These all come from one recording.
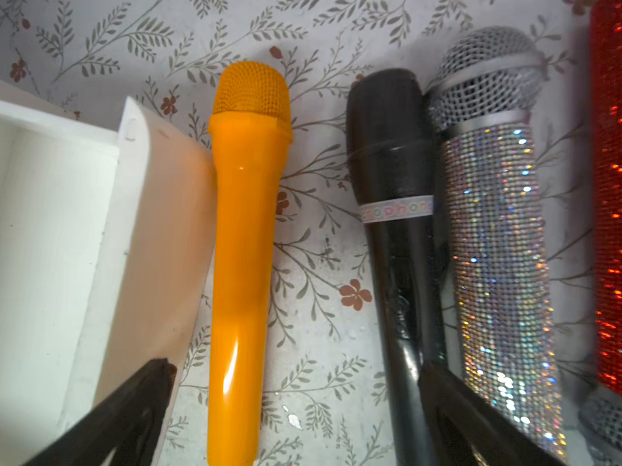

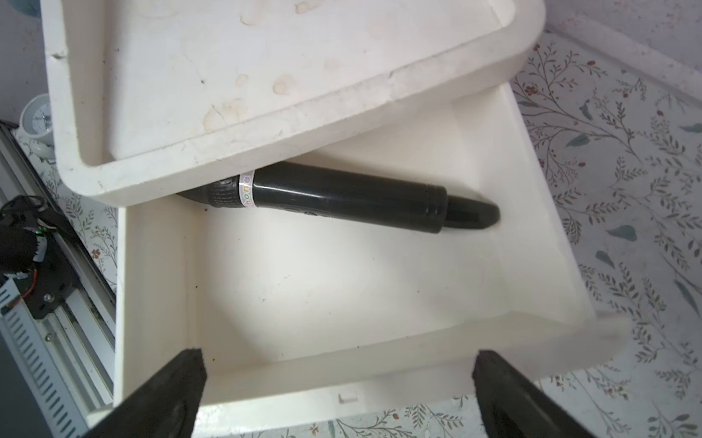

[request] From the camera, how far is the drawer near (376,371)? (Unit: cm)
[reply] 14.9cm
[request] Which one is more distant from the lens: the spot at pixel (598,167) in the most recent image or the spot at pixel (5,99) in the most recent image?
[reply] the spot at pixel (5,99) in the most recent image
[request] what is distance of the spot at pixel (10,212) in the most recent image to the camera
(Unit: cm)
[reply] 42.1cm
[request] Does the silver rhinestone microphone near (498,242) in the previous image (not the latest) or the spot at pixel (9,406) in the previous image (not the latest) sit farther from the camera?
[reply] the spot at pixel (9,406) in the previous image (not the latest)
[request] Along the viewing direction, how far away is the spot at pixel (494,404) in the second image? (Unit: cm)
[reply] 8.9cm
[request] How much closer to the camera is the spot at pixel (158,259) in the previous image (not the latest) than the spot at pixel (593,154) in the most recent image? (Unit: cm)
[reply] 25.4cm
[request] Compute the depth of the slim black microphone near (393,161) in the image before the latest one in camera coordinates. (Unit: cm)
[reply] 13.2cm
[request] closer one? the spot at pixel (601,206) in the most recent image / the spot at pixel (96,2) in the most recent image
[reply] the spot at pixel (96,2) in the most recent image
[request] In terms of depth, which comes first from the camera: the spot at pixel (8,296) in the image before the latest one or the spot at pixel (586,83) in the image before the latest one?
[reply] the spot at pixel (586,83) in the image before the latest one
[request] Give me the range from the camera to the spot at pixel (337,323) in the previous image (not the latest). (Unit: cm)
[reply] 17.2cm
